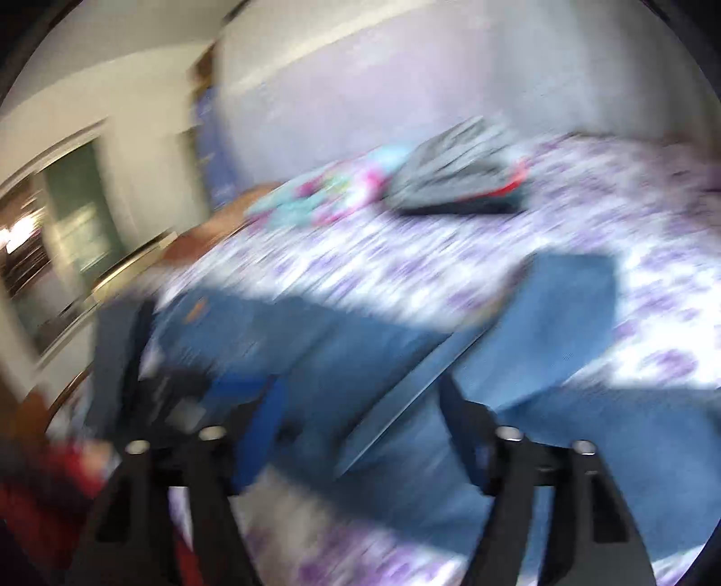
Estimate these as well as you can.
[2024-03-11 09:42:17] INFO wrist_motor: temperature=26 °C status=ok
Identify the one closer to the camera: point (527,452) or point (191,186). point (527,452)
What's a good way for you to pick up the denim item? Pinch it firmly at the waistband and lift slowly so it doesn't bunch up or drag.
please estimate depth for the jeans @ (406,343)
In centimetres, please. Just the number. 20.6
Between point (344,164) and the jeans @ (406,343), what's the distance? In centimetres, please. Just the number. 68.2
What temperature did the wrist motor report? 26 °C
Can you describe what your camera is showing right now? A pair of blue jeans is spread out on a bed with a purple and white patterned cover, with other folded fabric behind it and my gripper's fingers in the foreground.
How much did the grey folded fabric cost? I can't tell its price from a photo.
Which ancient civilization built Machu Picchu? The Inca
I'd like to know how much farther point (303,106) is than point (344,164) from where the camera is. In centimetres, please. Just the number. 13.8
